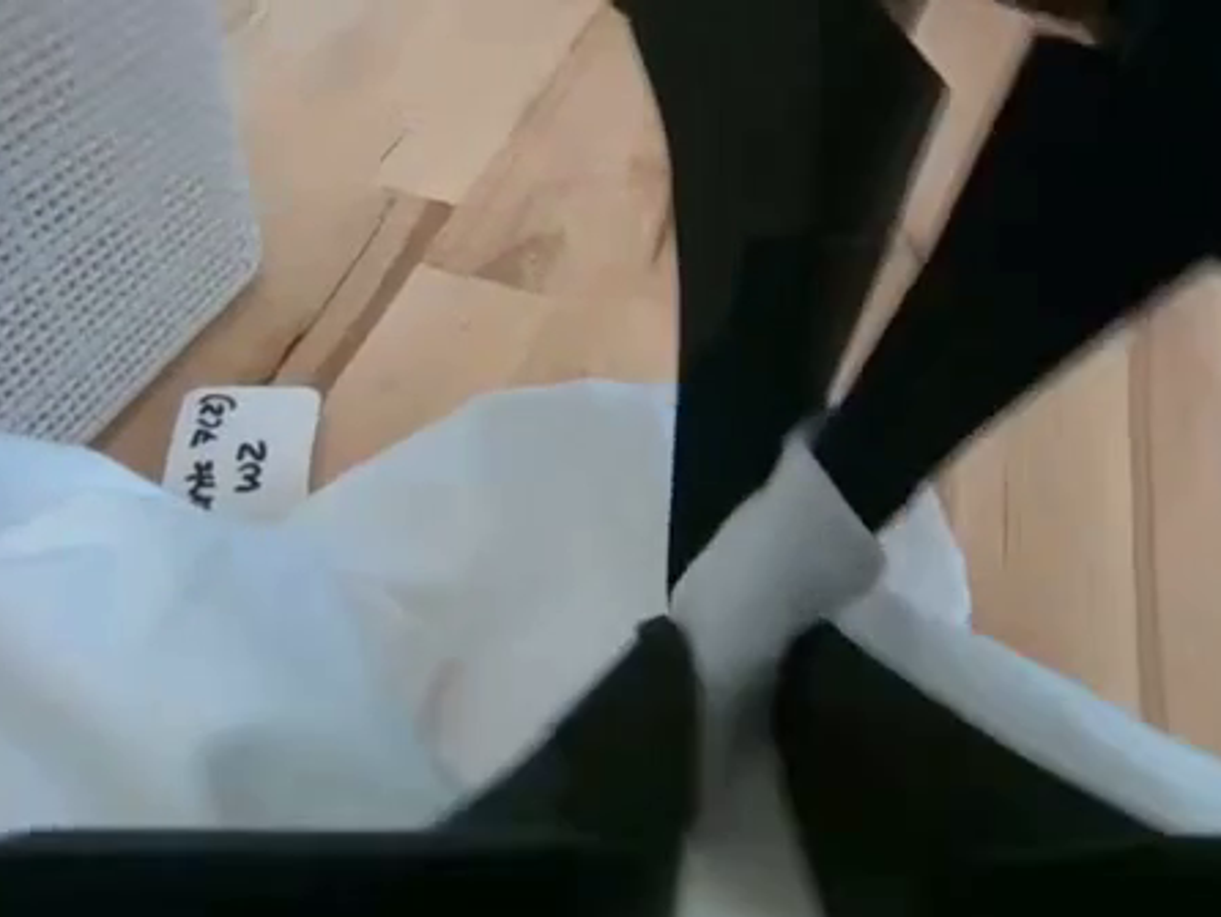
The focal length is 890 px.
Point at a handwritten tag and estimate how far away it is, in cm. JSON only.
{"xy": [247, 453], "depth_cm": 23.0}
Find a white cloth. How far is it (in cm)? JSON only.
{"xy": [726, 617], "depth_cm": 9.5}
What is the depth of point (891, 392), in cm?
7.8
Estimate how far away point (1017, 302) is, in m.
0.068
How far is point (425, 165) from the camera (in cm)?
30.4
